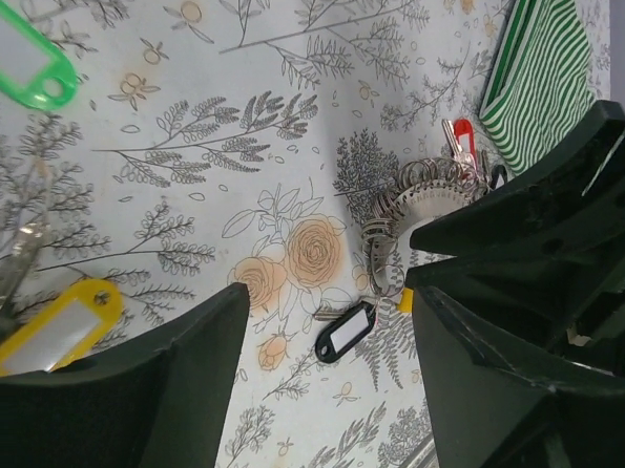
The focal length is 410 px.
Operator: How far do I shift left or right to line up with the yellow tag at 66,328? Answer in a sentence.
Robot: Seen from the wrist camera, the yellow tag at 66,328 is offset from the fingertips by 94 mm left.
